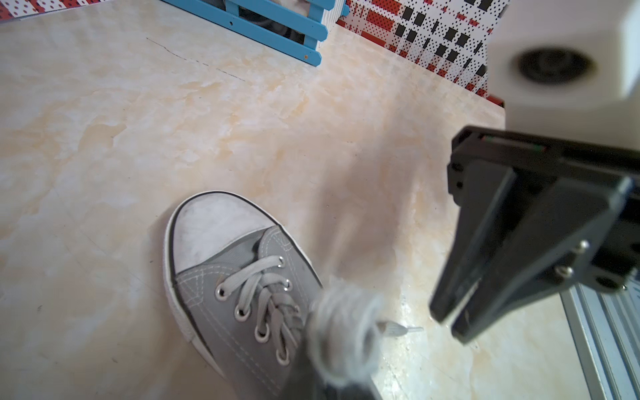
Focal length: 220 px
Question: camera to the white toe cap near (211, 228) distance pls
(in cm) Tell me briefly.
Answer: It's roughly 15.4 centimeters from the lens.

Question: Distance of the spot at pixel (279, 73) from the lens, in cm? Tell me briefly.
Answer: 35.2 centimeters from the camera.

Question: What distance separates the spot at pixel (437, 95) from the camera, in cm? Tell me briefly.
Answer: Approximately 46.9 centimeters.

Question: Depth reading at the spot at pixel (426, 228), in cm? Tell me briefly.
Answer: I'd estimate 25.9 centimeters.

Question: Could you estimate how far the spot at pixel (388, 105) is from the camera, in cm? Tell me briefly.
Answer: I'd estimate 39.0 centimeters.

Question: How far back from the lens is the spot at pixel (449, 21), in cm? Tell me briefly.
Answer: The camera is 52.7 centimeters from the spot at pixel (449, 21).

